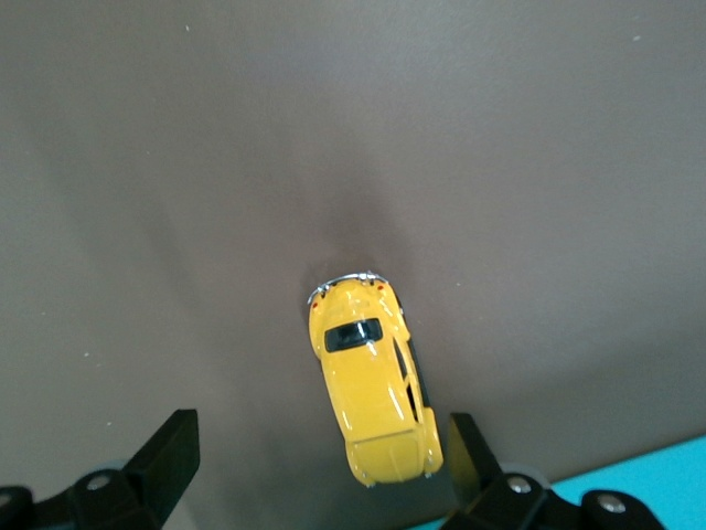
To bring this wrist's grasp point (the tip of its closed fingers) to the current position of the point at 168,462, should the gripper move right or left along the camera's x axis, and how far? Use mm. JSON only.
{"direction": "left", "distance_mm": 45}

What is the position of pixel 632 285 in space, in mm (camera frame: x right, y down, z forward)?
(132, 9, 202)

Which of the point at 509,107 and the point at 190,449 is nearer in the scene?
the point at 190,449

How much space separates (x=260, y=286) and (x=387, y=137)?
0.319 ft

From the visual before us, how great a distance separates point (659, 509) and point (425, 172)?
0.205 meters

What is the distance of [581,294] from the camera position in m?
0.205

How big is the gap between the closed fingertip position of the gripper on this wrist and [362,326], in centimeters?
4.7

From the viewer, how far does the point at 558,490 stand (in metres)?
0.219

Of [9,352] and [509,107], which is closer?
[509,107]

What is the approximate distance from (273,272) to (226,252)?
1.02 inches

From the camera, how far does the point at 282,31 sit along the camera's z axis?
0.198 m

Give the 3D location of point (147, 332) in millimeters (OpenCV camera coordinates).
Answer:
(-113, 36, 230)

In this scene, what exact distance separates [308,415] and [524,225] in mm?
148

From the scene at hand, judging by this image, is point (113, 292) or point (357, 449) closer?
point (357, 449)

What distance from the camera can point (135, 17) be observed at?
7.99 inches

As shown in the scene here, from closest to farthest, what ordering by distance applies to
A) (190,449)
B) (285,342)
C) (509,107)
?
(190,449) < (509,107) < (285,342)

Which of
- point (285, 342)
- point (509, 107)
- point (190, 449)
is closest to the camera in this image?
point (190, 449)

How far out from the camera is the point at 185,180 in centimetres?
21.4

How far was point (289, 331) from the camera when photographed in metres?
0.222

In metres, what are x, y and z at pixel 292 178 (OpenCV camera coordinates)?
(-0.031, -0.043, 0.209)

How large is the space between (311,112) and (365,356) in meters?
0.117

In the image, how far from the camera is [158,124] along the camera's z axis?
0.690 feet

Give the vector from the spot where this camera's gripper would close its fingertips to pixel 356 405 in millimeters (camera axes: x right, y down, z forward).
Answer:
(11, 4, 31)

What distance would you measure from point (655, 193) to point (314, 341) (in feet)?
0.565

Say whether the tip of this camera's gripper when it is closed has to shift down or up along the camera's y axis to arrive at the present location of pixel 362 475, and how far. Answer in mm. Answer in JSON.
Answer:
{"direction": "down", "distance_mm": 42}

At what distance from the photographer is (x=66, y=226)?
0.224 meters

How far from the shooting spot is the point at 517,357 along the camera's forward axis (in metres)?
0.213
